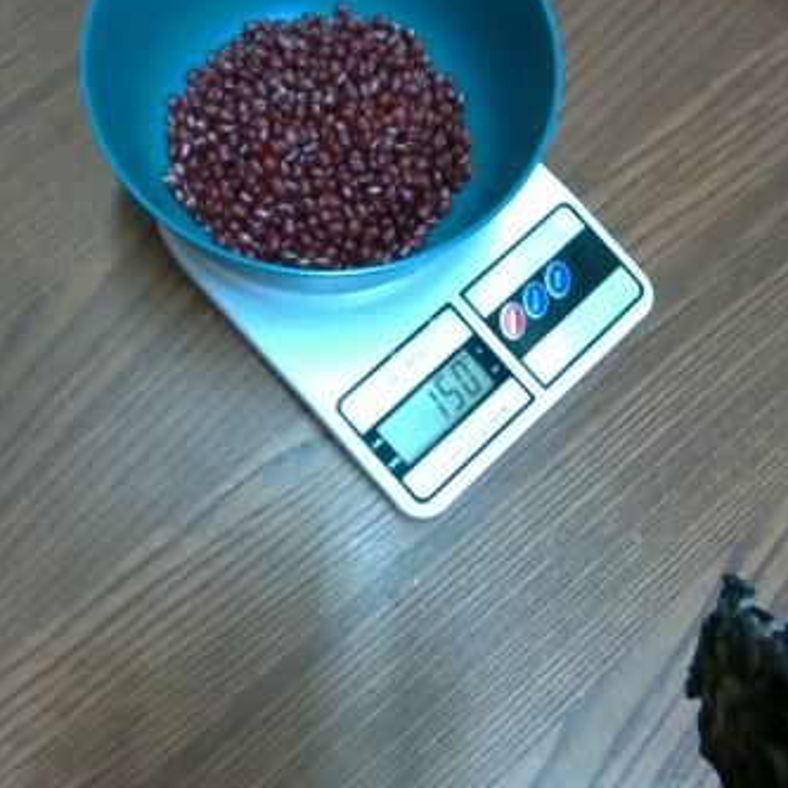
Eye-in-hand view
The white scale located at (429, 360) lies ahead of the gripper tips, along the gripper axis, by 0.222 metres.
In the left-right direction, the white scale is displaced from the claw by 0.037 metres right.
